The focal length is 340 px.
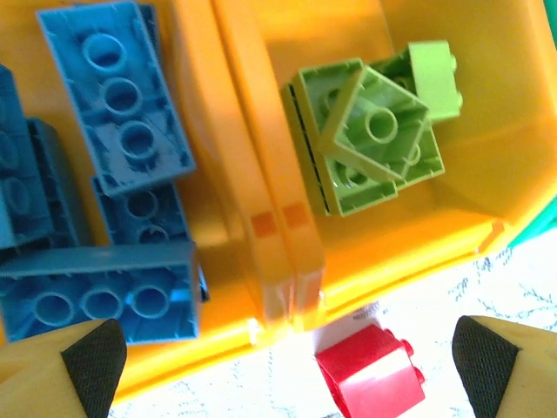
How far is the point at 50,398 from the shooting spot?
0.067 meters

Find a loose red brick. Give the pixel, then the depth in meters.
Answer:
[370, 374], 0.159 meters

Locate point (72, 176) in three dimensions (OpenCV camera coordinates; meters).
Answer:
(-0.093, -0.015, 0.150)

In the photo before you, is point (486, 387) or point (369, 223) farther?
point (369, 223)

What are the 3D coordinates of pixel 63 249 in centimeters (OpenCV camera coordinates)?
(-8.0, 1.5, 12.3)

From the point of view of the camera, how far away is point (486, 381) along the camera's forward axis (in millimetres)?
80

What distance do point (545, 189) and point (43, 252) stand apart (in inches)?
7.74

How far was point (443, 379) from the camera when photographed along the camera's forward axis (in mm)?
203

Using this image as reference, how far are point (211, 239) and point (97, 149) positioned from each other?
7.1 centimetres

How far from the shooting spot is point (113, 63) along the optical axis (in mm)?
123

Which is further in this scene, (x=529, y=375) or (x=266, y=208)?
(x=266, y=208)

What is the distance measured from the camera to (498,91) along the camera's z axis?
0.471 feet

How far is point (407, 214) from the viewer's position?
0.195 meters

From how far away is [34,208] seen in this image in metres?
0.123

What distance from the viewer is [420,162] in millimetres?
174

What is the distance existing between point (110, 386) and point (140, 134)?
81mm

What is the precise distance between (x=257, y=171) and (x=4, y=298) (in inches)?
3.73

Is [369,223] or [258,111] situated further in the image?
[369,223]
